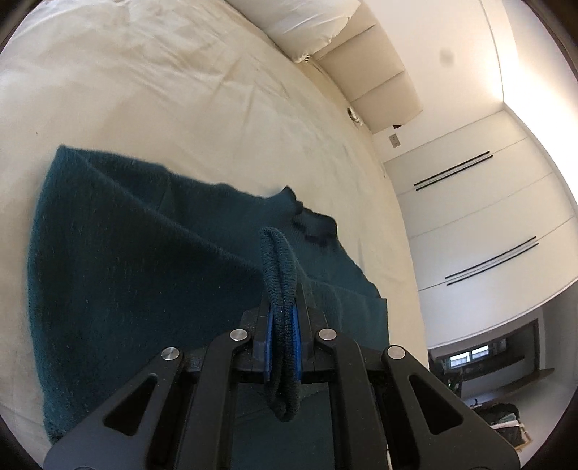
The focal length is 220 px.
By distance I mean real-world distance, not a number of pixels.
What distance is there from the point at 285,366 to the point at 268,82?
0.507m

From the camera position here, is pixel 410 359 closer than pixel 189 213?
Yes

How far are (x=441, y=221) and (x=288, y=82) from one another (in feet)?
6.268

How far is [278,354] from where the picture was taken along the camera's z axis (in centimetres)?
9.8

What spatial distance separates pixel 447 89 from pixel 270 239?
98.51 inches

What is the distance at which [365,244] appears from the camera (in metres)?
0.507

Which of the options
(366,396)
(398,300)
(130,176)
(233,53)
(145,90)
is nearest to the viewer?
(366,396)

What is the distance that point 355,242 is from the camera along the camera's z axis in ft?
1.506

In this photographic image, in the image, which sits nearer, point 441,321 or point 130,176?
point 130,176

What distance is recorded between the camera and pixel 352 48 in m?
1.084

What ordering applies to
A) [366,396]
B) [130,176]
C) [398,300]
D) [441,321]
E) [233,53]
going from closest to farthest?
[366,396] → [130,176] → [233,53] → [398,300] → [441,321]

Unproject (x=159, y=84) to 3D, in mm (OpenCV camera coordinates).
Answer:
(-133, -159, 170)

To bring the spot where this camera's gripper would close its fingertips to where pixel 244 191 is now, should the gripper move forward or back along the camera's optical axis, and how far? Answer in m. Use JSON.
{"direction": "forward", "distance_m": 0.098}

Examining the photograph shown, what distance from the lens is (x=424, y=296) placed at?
1.625m

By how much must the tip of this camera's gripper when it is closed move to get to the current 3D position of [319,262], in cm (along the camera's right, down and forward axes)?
(4.7, 0.4, 16.2)

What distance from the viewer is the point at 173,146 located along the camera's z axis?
169 mm

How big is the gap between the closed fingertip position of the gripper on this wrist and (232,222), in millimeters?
95

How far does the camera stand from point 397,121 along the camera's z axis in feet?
5.520

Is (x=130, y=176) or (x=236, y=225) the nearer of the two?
(x=130, y=176)

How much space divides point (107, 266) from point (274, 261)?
100 mm

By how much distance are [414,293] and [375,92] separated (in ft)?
4.912

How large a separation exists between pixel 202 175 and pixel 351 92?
5.594 ft

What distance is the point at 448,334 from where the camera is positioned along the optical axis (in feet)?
4.430

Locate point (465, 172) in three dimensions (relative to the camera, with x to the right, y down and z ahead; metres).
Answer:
(1.829, -0.607, 1.633)

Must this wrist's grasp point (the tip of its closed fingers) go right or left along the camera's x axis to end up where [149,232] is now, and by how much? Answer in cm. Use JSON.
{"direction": "left", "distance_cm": 8.3}

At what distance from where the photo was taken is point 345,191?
0.527 m

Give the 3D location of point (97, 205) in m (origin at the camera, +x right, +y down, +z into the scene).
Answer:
(-0.106, -0.016, 0.093)
